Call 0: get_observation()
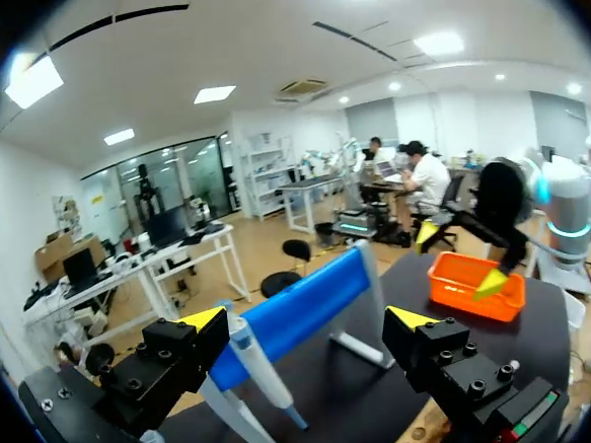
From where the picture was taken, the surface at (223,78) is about 2.52 meters away.
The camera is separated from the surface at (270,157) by 4.85 meters.
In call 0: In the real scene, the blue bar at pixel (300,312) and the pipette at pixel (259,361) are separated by 0.08 meters, point to point.
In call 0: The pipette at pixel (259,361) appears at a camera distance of 0.17 meters.
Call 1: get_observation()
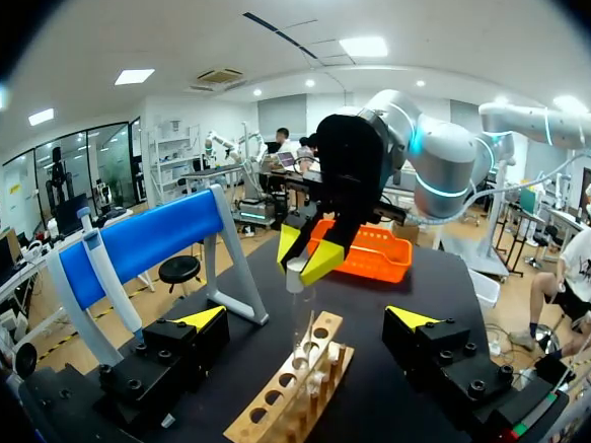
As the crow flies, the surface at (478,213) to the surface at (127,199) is 8.46 meters.
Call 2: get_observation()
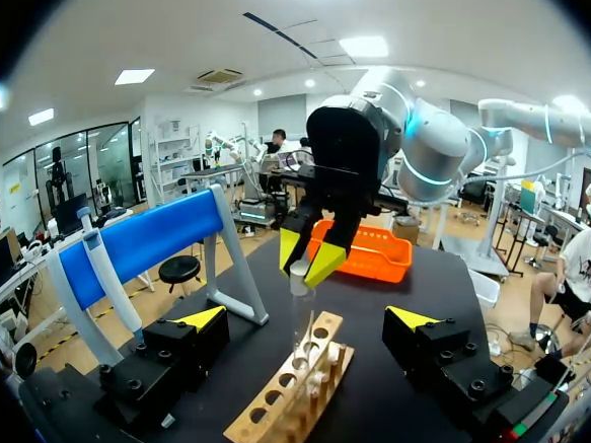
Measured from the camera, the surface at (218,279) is 0.54 meters away.
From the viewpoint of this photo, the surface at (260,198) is 3.00 meters away.
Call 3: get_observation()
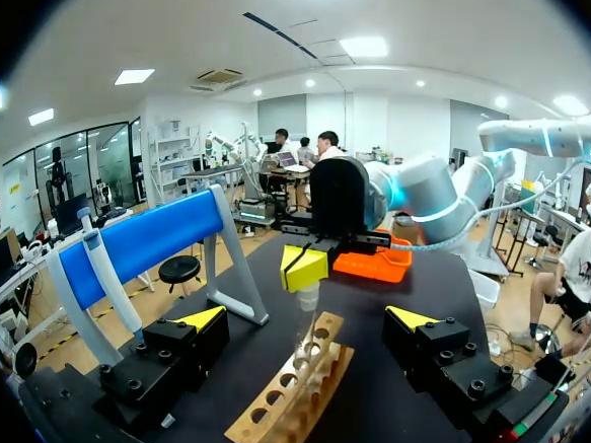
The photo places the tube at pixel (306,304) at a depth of 0.18 meters.
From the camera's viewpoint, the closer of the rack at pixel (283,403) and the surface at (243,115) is the rack at pixel (283,403).
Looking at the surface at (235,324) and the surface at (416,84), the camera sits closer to the surface at (235,324).
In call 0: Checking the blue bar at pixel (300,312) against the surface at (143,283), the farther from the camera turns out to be the surface at (143,283).
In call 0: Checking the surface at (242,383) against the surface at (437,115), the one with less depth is the surface at (242,383).
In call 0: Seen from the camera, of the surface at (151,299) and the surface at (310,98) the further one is the surface at (310,98).
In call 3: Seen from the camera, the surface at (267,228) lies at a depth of 2.87 meters.
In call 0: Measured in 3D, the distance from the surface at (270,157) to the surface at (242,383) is 4.87 meters.
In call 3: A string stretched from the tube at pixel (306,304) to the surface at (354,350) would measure 0.23 meters.
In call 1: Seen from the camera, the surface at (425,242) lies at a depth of 2.33 meters.
